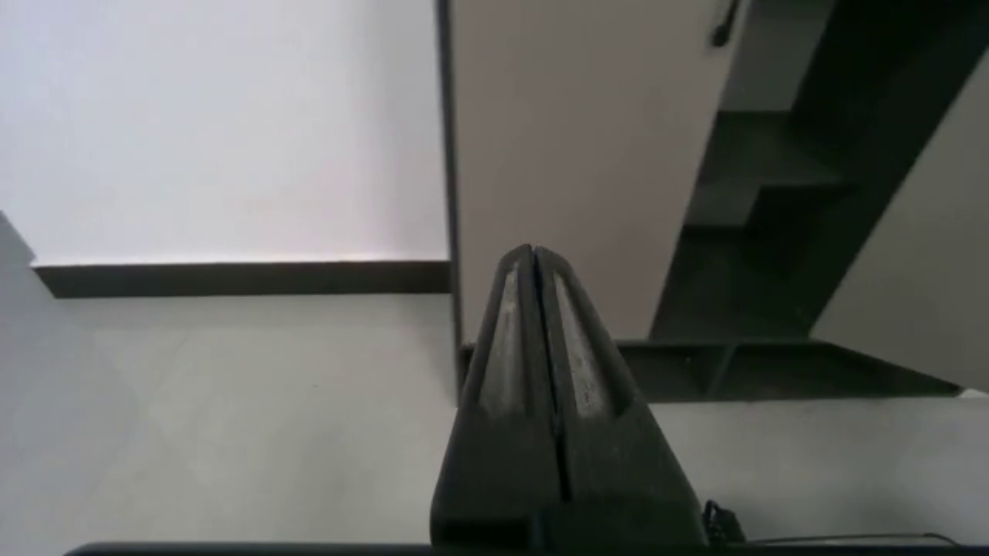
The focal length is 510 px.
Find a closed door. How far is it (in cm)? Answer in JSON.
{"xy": [572, 139], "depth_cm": 35.0}
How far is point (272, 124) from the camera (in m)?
0.535
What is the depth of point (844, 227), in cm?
45.9
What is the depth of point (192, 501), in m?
0.465
